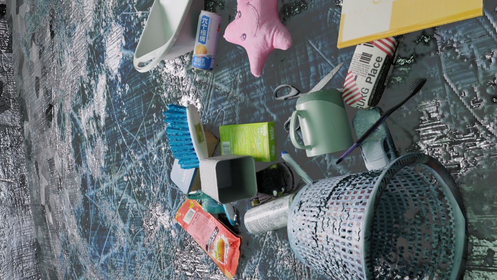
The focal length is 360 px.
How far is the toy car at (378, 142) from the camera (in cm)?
59.2
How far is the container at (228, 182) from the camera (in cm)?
76.9
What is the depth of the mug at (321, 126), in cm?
61.8
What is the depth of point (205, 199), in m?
0.88
